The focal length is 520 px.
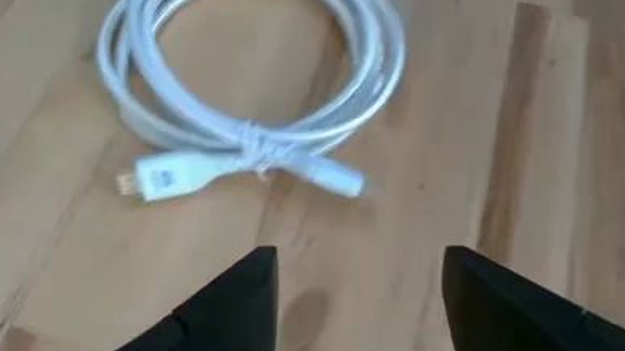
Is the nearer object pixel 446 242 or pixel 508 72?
pixel 446 242

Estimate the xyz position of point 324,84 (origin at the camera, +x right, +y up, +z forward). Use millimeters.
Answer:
(6, 47, 267)

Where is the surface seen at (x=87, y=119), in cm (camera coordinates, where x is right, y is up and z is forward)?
(-10.6, 2.7, 24.6)

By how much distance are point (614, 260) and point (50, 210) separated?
25.4 centimetres

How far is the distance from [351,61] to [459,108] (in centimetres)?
6.1

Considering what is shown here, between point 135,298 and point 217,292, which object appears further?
point 135,298

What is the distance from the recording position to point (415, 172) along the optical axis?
24.9 centimetres

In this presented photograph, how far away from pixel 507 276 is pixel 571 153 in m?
0.201

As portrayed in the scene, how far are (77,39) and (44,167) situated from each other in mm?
74

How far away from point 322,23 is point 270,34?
3.0 cm

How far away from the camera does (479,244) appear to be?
23.5 centimetres

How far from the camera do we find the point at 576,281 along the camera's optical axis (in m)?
0.231

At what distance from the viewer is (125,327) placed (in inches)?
8.13

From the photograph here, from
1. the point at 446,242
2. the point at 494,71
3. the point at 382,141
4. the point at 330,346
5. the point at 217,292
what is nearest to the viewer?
the point at 217,292

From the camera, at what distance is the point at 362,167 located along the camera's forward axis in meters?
0.247

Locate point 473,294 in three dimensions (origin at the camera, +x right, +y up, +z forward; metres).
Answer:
(0.027, -0.020, 0.088)

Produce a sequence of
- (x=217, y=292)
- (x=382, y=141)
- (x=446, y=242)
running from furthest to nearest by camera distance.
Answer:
(x=382, y=141), (x=446, y=242), (x=217, y=292)

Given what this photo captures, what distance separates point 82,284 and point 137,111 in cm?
8.0

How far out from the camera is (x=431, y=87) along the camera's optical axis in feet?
0.891

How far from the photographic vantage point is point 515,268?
0.759ft

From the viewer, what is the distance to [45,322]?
205 millimetres

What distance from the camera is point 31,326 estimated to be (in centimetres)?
20.4

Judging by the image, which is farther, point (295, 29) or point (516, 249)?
point (295, 29)
